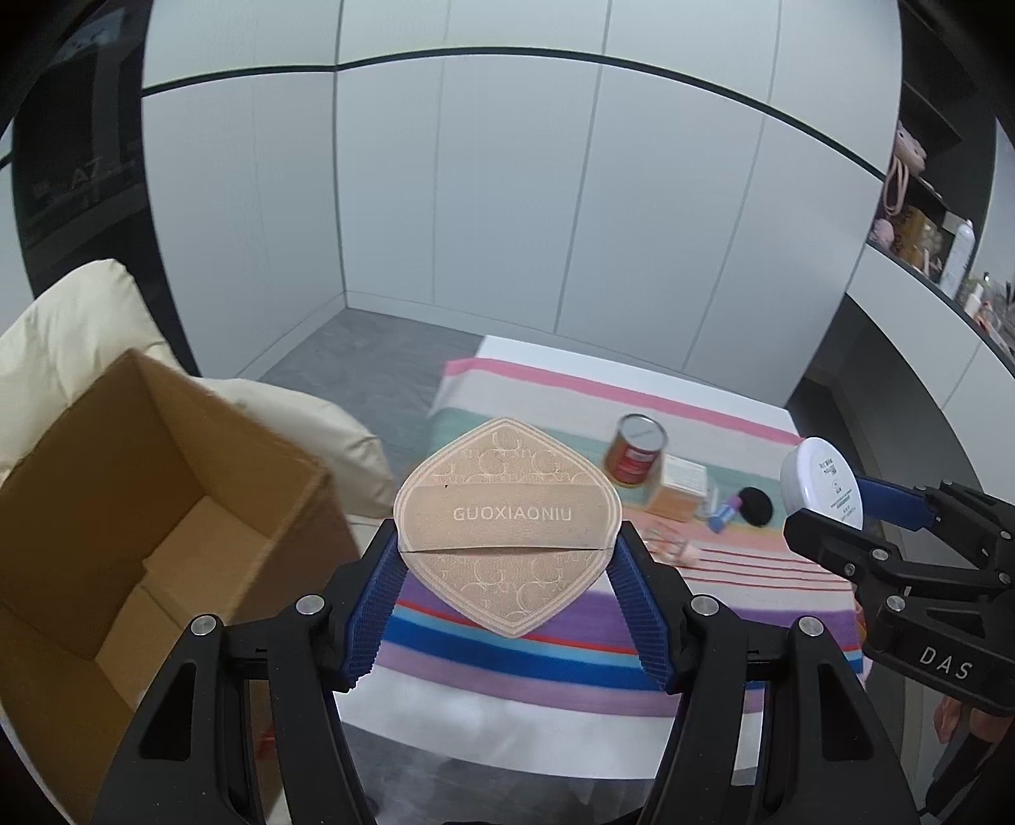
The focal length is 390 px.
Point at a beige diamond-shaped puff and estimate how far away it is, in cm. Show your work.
Location: (509, 522)
Opposite edges: (437, 452), (579, 594)
Size in the image = sqrt((579 - 437)**2 + (594 - 452)**2) = 201 px
True size ~ 6.2 cm
Distance = focal length * true size / size in the image = 390 * 6.2 / 201 = 12.0 cm
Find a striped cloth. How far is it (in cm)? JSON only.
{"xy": [576, 662], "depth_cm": 27.7}
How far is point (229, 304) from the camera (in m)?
0.928
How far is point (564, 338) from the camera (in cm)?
133.8
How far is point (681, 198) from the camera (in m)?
0.886
